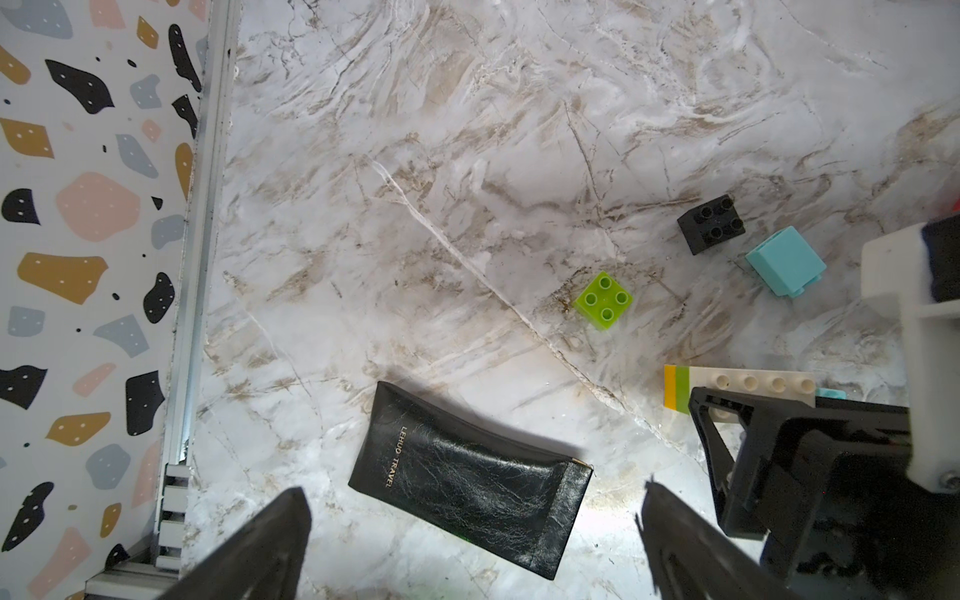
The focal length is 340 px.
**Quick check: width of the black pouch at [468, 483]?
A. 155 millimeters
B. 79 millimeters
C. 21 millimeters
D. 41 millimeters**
B

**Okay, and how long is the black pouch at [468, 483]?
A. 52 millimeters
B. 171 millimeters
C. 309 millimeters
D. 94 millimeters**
B

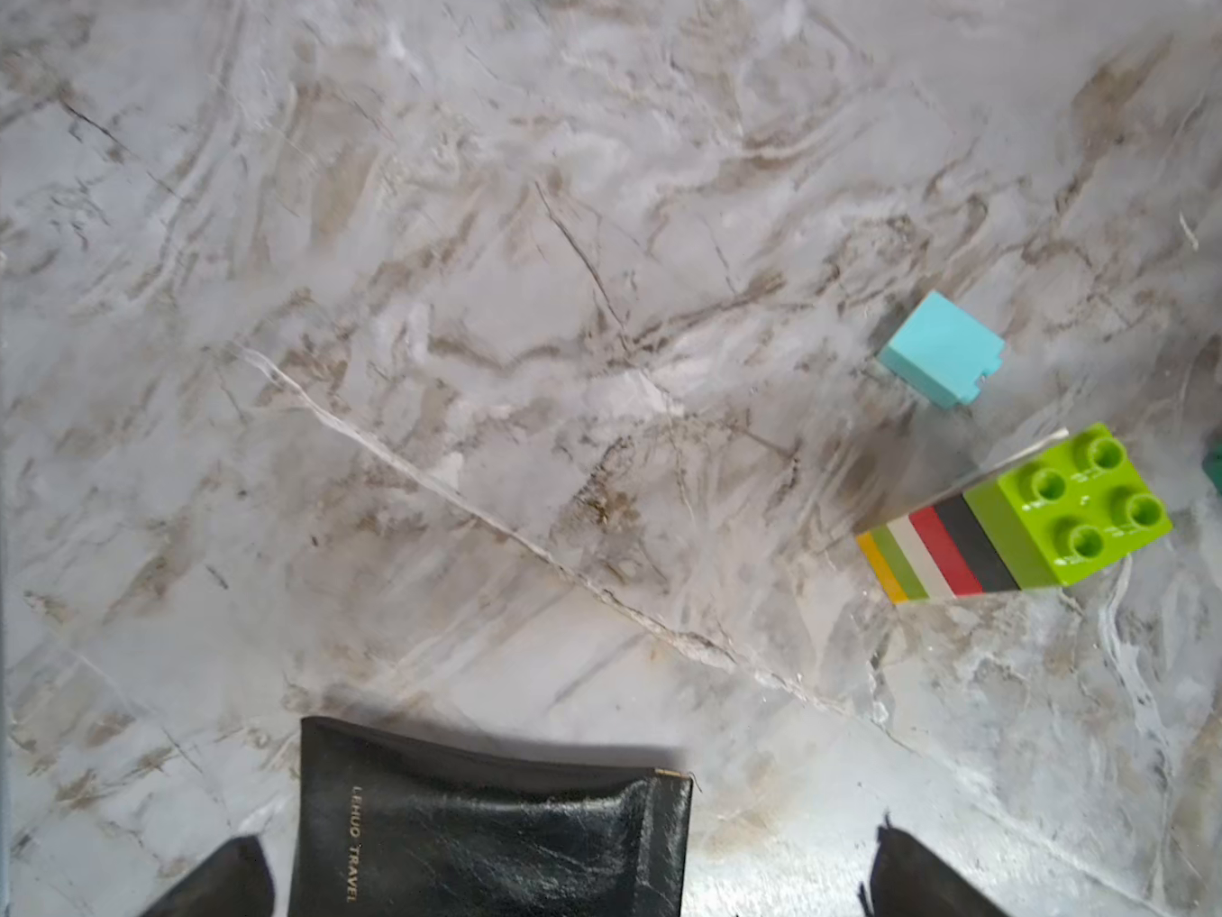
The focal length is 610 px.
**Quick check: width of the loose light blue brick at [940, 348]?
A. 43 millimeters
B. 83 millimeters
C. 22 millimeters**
A

